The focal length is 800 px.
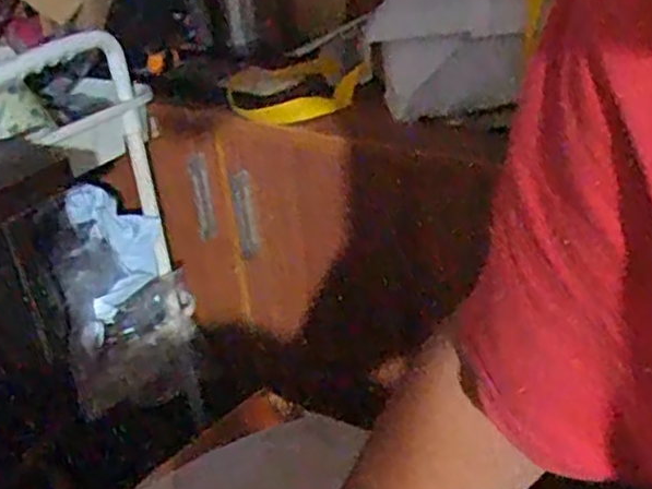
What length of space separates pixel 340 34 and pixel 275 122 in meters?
0.128

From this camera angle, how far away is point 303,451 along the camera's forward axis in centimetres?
74.7

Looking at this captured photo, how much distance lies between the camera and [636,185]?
0.819 ft

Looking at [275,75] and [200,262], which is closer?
[275,75]

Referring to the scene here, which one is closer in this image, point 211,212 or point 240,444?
point 240,444

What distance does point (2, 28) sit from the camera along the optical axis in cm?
106.2

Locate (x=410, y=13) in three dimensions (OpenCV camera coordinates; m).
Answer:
(0.084, -0.232, 0.799)

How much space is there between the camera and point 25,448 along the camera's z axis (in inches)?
26.71

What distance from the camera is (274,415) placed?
755 mm

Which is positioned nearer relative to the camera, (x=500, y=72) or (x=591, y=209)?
(x=591, y=209)

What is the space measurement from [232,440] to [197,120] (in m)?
0.385

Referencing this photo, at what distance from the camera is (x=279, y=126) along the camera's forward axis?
804 mm

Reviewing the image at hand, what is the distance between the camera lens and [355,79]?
2.625 ft

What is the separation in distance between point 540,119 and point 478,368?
5.66 inches

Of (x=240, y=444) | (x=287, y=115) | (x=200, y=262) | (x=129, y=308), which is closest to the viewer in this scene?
(x=240, y=444)

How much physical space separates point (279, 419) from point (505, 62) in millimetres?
394

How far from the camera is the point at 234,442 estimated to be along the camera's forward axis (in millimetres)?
726

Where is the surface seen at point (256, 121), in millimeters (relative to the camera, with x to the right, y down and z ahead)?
(-71, -124, 801)

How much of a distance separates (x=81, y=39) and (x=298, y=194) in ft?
0.916

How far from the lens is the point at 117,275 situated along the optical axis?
889 mm

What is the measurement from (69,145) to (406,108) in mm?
353

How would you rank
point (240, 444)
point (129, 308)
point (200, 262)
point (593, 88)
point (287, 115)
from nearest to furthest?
1. point (593, 88)
2. point (240, 444)
3. point (287, 115)
4. point (129, 308)
5. point (200, 262)

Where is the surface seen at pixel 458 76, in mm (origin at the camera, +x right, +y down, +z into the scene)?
(124, -157, 749)
